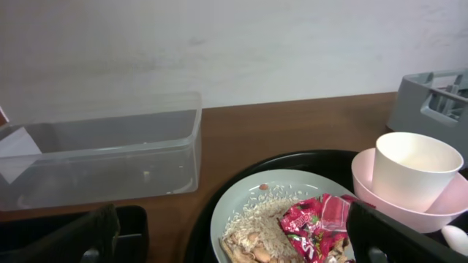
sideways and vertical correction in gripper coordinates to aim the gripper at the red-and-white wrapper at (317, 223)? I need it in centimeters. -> It's 8.9 centimeters to the right and 12.7 centimeters down.
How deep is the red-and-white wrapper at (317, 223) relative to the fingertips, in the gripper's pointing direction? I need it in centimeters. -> 11.3 centimeters forward.
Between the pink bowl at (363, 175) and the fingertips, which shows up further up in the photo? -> In the photo, the pink bowl at (363, 175) appears further up.
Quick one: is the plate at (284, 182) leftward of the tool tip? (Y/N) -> N
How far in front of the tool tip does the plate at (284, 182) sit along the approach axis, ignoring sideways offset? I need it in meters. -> Approximately 0.208 meters.
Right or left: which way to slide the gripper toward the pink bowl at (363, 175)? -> Right, as far as I can tell.
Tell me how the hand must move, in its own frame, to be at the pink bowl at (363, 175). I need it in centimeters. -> The TCP reaches the pink bowl at (363, 175) after a tool-frame translation of 16.8 centimeters to the right, 11.6 centimeters down and 18.3 centimeters forward.
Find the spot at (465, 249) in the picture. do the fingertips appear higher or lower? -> The fingertips are higher in the picture.
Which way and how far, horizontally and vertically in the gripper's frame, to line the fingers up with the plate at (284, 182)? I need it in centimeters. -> The alignment correction needed for the plate at (284, 182) in gripper coordinates is 7.3 centimeters to the right and 14.7 centimeters down.
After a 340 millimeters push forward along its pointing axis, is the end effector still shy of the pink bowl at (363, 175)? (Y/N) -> N
